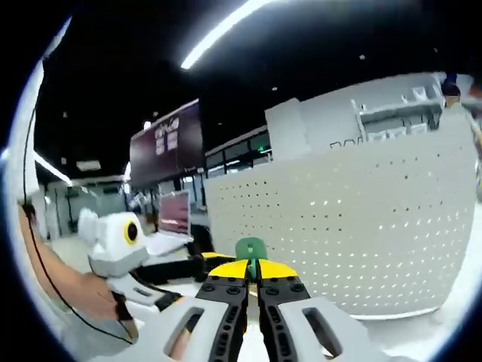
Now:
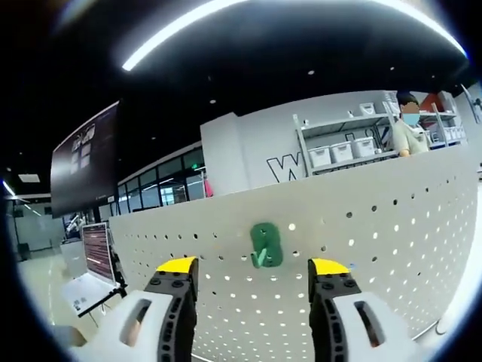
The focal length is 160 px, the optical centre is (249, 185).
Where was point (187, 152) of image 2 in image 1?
[253, 136]
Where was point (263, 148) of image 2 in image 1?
[326, 132]
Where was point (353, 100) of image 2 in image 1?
[406, 84]
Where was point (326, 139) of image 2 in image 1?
[384, 125]
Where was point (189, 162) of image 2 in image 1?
[255, 145]
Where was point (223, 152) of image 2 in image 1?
[288, 136]
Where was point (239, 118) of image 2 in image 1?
[301, 104]
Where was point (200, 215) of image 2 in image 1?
[277, 168]
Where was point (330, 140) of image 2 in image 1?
[388, 126]
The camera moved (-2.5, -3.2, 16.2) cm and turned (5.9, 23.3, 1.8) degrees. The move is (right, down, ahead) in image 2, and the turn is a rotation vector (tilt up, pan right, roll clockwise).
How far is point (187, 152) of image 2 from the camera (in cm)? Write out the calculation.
Match in image 1: (253, 136)
Lens distortion: small
With the camera's turn undone = (253, 136) rotated by (-5.9, -23.3, -1.8) degrees = (184, 152)
Disparity in x = 184 - 187 = -3 px, too small to triangulate
Depth ≈ 358.3 cm
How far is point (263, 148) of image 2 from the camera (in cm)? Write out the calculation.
Match in image 1: (326, 132)
Lens distortion: too large to triangulate
Depth ≈ 267.7 cm
